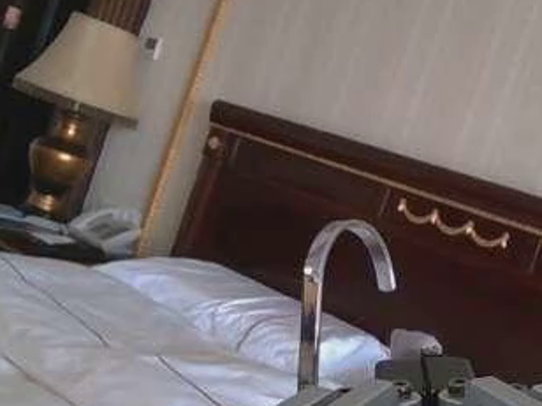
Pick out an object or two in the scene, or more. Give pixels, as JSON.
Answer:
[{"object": "clothes hanger", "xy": [310, 319]}]

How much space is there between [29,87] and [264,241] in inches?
39.78

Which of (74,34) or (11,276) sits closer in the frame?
(11,276)

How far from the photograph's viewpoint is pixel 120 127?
113.14 inches

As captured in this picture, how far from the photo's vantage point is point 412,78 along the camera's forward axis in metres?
2.109

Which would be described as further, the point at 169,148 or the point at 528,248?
the point at 169,148

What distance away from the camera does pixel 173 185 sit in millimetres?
2647

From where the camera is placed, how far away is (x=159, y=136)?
2.736 meters

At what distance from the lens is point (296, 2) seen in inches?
95.61

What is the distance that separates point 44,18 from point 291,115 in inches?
74.36

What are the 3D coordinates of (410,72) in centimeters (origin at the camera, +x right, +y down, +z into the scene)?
(43.4, -40.4, 211.6)

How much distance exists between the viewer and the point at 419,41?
2.114 metres

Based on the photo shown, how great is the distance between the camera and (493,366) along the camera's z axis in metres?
1.780

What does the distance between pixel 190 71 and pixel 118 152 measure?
453 millimetres

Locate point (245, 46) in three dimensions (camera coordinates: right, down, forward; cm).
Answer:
(-8.5, -56.2, 254.0)

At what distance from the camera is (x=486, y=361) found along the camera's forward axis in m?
1.796

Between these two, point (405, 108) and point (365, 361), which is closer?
point (365, 361)

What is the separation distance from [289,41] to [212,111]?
0.363 metres
